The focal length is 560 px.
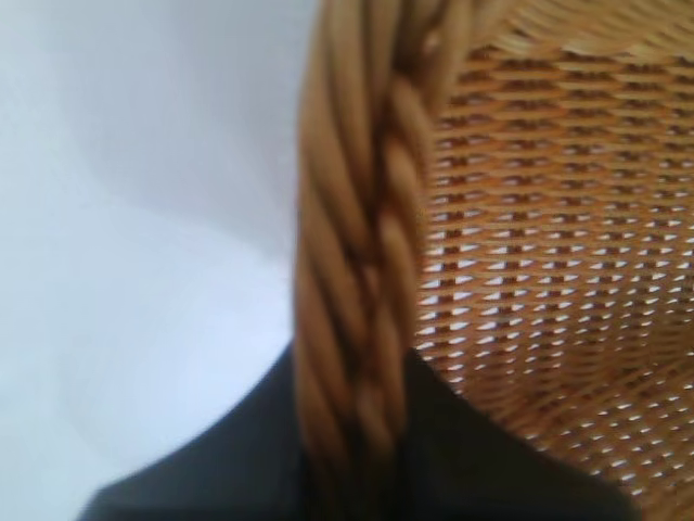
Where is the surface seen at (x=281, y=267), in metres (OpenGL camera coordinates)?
(-0.029, -0.009, -0.225)

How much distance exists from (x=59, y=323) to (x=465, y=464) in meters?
0.181

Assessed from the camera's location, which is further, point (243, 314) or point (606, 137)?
point (243, 314)

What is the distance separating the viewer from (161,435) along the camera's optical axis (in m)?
0.234

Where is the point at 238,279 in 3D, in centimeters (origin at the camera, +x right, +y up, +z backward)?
(-4.5, -1.3, -22.0)

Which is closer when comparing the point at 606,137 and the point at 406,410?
the point at 406,410

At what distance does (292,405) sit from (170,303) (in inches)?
5.64

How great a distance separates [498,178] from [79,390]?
172 mm

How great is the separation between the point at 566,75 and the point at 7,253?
182mm

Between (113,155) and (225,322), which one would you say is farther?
(225,322)

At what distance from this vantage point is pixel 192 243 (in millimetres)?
208

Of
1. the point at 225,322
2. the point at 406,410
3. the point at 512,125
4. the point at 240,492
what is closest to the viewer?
the point at 240,492

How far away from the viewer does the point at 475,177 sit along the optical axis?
157 mm

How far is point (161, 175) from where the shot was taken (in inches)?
7.68

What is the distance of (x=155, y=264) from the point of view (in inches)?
8.11

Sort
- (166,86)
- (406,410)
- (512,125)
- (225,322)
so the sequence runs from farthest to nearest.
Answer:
(225,322) → (166,86) → (512,125) → (406,410)

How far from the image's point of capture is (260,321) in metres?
0.231

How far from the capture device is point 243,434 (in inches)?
2.93

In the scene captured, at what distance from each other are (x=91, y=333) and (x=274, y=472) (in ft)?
0.555

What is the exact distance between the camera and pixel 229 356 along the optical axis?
232 mm

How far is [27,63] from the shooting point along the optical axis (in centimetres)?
16.9

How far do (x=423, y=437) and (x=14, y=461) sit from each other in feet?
0.676

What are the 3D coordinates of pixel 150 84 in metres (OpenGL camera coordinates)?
(-0.066, 0.053, -0.183)
